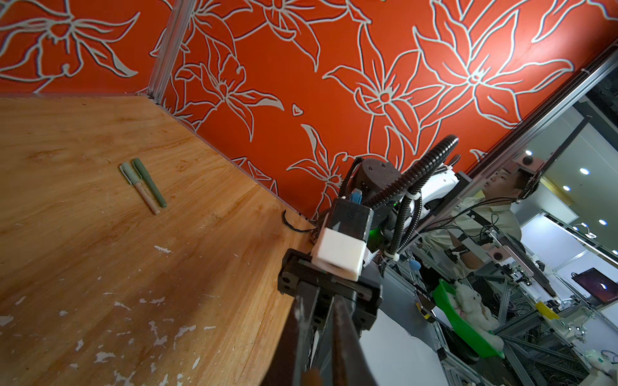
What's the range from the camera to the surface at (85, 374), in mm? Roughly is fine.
246 mm from the camera.
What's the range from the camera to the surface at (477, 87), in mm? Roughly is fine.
613 mm from the camera.
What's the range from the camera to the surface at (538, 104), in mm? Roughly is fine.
604 mm from the camera.
